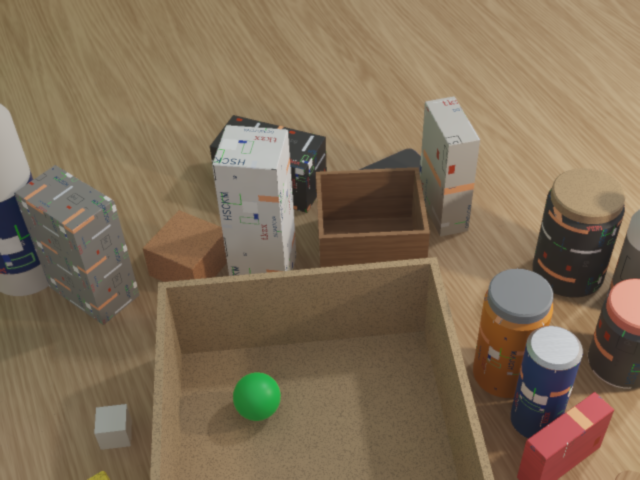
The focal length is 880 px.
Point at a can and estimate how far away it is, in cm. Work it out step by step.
Position in the image: (545, 379)
Endpoints: (519, 376), (571, 389)
Apparent span = sqrt((571 - 519)^2 + (389 - 376)^2) = 54 px
True span: about 5.1 cm
Depth = focal length * true span / apparent span = 880 * 5.1 / 54 = 83.1 cm
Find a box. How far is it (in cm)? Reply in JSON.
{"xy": [185, 249], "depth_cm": 106.8}
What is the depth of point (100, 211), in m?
0.962
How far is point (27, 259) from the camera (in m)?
1.056
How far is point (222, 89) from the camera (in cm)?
137.8
